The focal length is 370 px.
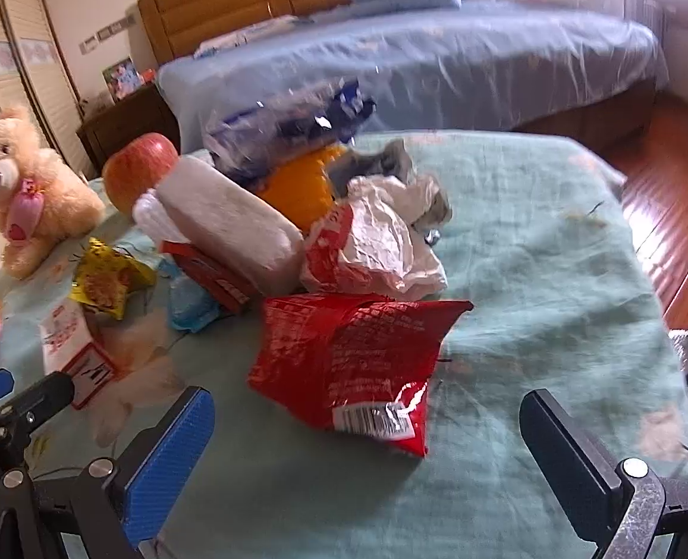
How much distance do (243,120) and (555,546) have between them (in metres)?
0.245

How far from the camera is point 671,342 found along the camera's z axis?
0.132 meters

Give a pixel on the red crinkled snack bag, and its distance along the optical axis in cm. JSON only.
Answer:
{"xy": [351, 358], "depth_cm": 13.1}

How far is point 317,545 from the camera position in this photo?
0.115 m

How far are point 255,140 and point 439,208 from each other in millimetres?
104

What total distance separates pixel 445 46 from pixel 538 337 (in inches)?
24.41

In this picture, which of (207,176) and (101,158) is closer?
(207,176)

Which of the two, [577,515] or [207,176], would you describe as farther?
[207,176]

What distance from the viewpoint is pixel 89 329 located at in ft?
0.659

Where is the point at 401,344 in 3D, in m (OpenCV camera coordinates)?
(0.021, 0.024, 0.135)

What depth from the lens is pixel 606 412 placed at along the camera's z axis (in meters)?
0.118

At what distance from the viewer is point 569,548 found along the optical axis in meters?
0.085

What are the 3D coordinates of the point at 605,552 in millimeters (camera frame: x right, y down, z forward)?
(45, 48, 38)

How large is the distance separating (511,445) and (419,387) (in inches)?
1.83

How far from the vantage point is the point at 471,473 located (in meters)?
0.123

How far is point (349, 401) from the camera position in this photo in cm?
13.0

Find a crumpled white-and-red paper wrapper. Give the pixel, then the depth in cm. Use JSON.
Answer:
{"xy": [381, 245], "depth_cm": 14.2}

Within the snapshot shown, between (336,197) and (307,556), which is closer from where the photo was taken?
(307,556)

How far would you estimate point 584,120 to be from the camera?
0.839 metres
